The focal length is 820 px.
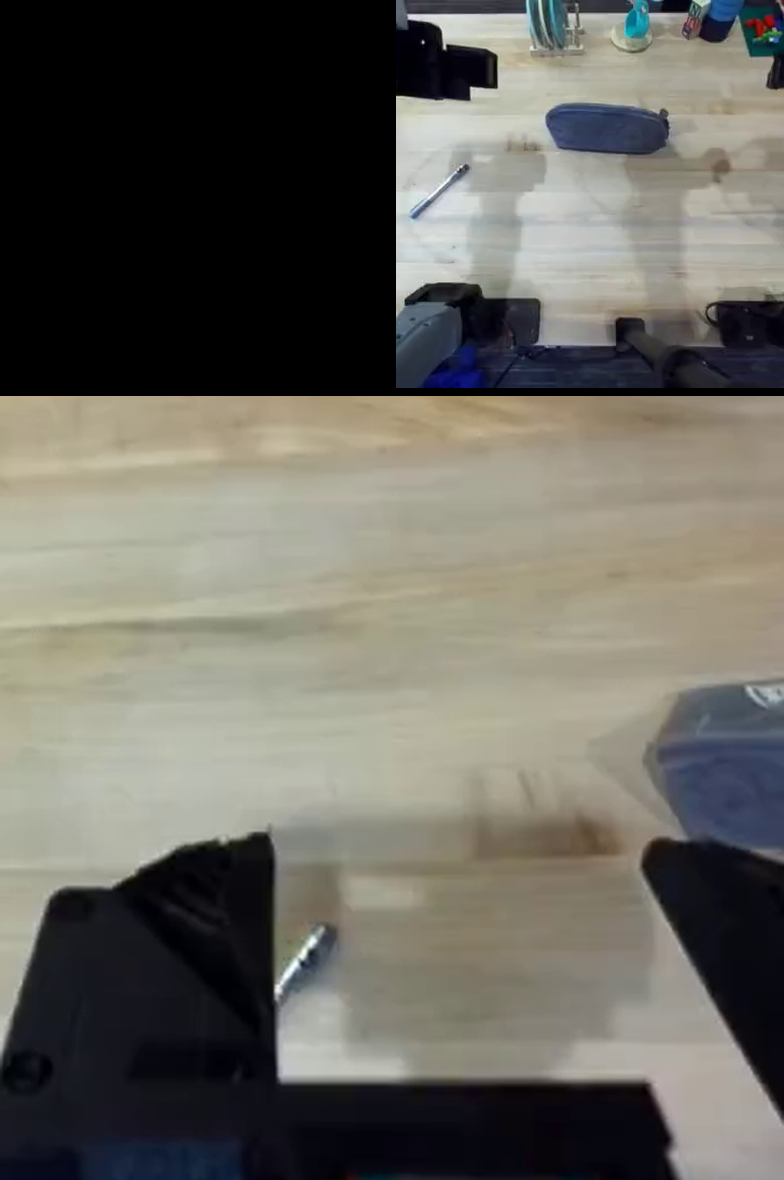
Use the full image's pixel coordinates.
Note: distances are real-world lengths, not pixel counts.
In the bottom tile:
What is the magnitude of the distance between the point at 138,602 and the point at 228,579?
0.05 meters

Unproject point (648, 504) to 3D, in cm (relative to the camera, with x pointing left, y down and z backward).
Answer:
(-13.3, -14.9, -45.7)

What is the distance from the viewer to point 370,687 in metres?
0.45

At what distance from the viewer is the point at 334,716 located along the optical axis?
443 mm

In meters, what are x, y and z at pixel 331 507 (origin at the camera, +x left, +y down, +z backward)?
(0.034, -0.156, -0.457)

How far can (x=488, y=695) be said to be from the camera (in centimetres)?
44.4

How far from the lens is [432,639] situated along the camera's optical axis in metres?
0.45

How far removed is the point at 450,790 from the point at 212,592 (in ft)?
0.56

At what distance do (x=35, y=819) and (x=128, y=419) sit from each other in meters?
0.24

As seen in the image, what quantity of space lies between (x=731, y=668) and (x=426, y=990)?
0.23m

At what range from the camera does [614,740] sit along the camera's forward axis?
17.37 inches

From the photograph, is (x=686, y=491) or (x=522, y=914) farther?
(x=686, y=491)

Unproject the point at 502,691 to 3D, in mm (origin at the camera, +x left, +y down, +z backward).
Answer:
(-57, -51, -445)

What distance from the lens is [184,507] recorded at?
457 mm

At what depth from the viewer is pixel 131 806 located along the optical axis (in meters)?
0.44

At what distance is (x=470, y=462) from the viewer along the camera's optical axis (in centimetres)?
46.0

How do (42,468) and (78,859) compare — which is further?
(42,468)

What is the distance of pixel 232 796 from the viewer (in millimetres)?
437

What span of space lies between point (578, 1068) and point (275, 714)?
23.8cm

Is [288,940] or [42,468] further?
[42,468]

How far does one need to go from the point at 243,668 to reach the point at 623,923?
0.24m
